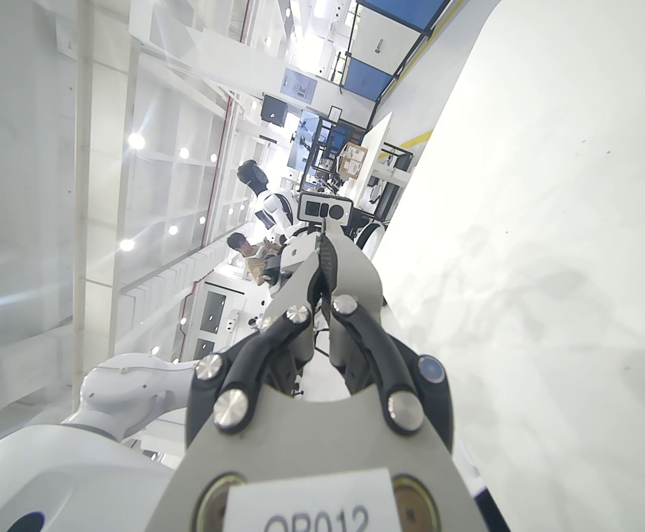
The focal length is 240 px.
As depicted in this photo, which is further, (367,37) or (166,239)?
(166,239)

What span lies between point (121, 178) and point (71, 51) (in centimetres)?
133.7

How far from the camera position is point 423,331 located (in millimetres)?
324

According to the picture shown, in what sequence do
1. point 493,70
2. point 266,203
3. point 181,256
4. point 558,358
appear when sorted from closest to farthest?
point 558,358 < point 493,70 < point 266,203 < point 181,256

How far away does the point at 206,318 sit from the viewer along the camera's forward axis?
18.722 feet

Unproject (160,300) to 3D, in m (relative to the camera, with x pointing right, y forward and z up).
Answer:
(-3.467, 4.680, -0.974)

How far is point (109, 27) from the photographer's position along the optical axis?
2507mm

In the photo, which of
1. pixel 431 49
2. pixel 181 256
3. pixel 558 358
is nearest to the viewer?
pixel 558 358

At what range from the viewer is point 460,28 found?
83.57 inches

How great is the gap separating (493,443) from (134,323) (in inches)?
225.83

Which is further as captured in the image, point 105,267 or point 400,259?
point 105,267

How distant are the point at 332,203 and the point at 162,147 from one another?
16.259 ft

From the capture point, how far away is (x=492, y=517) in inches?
7.72

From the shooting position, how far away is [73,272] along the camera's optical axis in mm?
3201

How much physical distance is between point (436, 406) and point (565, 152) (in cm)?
28.0

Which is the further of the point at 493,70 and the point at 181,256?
the point at 181,256

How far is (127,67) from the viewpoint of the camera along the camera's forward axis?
265.7 centimetres

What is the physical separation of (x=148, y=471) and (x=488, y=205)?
0.555m

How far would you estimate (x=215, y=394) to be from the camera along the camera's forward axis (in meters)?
0.065

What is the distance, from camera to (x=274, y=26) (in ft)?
15.772

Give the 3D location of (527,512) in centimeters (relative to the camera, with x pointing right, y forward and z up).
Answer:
(13.7, 15.3, -17.7)

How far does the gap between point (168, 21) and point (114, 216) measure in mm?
2608

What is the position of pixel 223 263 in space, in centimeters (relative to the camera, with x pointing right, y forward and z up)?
(-271.5, 599.4, -25.6)
